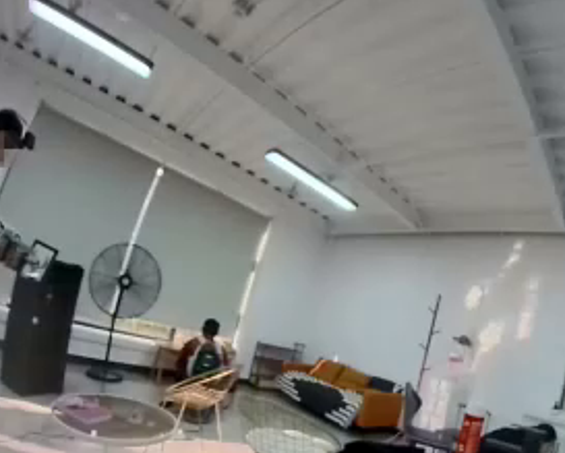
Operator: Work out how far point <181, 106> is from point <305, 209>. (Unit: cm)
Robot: 249.3 cm
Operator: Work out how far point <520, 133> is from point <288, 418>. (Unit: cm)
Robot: 330.5 cm
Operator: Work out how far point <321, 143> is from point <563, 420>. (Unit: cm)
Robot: 339.7 cm
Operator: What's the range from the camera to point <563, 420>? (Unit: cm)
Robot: 141.8 cm
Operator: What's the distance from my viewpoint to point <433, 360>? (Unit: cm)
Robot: 300.8 cm
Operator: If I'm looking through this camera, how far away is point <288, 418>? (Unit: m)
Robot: 2.799 m
